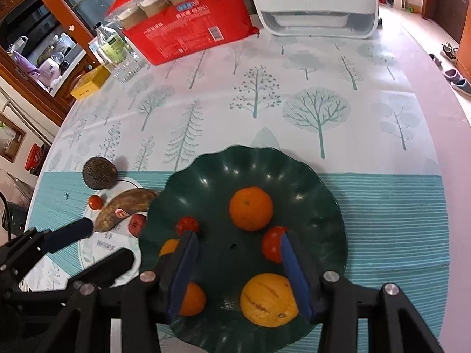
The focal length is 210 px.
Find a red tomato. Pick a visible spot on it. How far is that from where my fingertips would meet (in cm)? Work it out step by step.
Where the fingertips would meet: at (240, 238), depth ≈ 12.9 cm
Red tomato: at (272, 243), depth ≈ 19.6 cm
Forward = object depth - fingertip depth = 19.6 - 12.9 = 6.7 cm
Right of the fingertips ≈ 3.2 cm
Down from the fingertips ≈ 2.4 cm
Distance = √(forward² + right² + down²) = √(6.7² + 3.2² + 2.4²) = 7.8 cm
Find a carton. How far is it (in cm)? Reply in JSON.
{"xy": [188, 33], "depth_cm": 39.3}
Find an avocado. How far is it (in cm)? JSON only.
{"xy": [99, 173], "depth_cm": 30.8}
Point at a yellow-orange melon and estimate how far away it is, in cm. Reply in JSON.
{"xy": [269, 299], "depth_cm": 15.3}
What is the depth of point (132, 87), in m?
0.483
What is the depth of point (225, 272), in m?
0.220
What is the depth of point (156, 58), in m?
0.463
